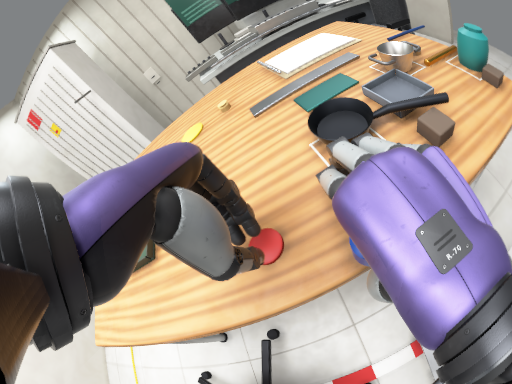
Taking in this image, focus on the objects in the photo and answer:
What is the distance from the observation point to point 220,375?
836mm

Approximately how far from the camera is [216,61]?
1.219 m

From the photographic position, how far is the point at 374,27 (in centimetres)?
57.1

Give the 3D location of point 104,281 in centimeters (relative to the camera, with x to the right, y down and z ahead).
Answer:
(-7.3, 4.3, 6.9)

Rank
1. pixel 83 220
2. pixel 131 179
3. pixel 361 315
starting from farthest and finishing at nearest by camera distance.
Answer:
pixel 361 315 > pixel 131 179 > pixel 83 220

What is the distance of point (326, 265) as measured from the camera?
271 millimetres

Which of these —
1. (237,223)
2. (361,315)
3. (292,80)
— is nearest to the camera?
(237,223)

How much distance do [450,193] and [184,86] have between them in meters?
3.136

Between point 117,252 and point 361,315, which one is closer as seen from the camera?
point 117,252

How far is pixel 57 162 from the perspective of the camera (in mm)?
2064

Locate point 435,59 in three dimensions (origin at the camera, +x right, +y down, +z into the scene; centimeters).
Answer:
(51.5, -38.0, 30.9)

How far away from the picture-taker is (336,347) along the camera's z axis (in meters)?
0.690

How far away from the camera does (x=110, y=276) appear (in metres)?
0.072

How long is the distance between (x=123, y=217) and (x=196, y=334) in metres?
0.351

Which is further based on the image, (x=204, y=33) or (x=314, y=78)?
(x=204, y=33)

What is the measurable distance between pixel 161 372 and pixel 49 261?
1.823m

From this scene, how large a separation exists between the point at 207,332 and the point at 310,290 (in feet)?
0.695

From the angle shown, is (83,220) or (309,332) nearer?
(83,220)

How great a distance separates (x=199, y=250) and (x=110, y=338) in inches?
27.41

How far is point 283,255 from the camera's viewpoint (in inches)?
12.40

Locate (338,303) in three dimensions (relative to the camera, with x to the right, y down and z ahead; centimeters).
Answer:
(40.4, 54.6, 81.1)

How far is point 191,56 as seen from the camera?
2242mm

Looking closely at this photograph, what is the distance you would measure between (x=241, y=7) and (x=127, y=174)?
6.610 feet
